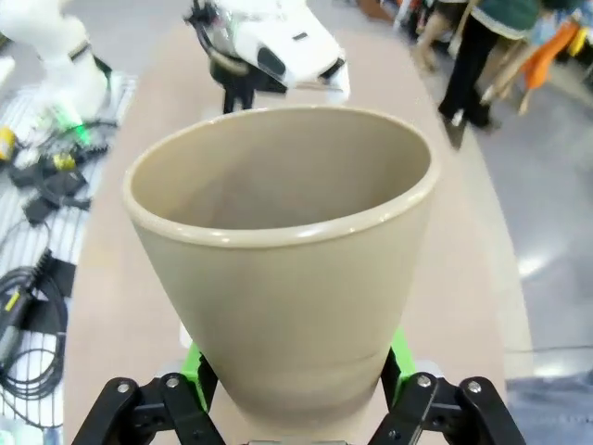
[request] If you stretched a string from the surface at (82, 64) straight to the surface at (42, 158), how long would it be, in millimeters?
[reply] Approx. 209 mm.
[request] If you stretched a string from the surface at (501, 80) straight to the surface at (352, 27), how long would it be, in millimeters?
[reply] Approx. 1245 mm.
[request] If you stretched a string from the surface at (392, 423) straight to the surface at (57, 115), how long would it be, in millimeters?
[reply] Approx. 796 mm.
[request] Which is closer to where the photo was taken from, the surface at (392, 423) or the surface at (57, 115)?
[reply] The surface at (392, 423).
[request] Would you say the surface at (501, 80) is behind the surface at (82, 64), depth-wise, from the camera's view? (yes/no)
[reply] Yes.
[request] Report the depth value at the surface at (561, 350). In millimeters, please.
[reply] Approx. 1355 mm.
[request] Which is closer to the camera if you compare the surface at (42, 158) and the surface at (352, 27)?
[reply] The surface at (42, 158).
